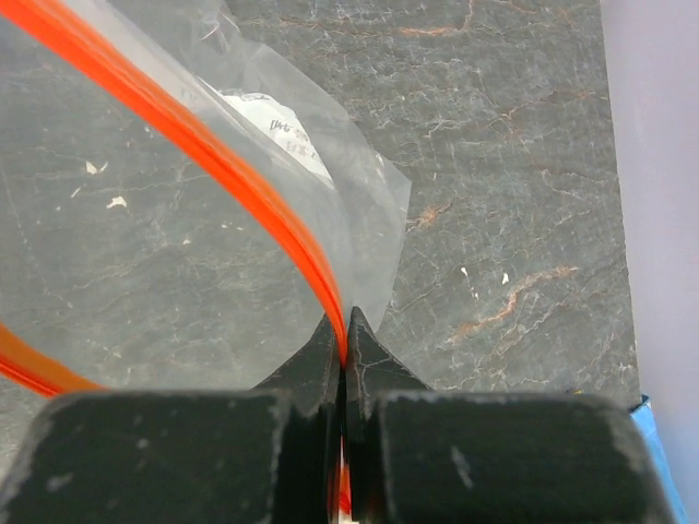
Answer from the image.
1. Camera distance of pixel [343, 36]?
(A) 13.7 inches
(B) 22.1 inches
(A)
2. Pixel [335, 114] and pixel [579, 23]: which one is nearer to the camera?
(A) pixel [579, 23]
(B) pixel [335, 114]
(B)
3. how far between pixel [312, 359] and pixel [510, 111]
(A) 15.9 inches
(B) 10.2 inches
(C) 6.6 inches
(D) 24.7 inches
(A)
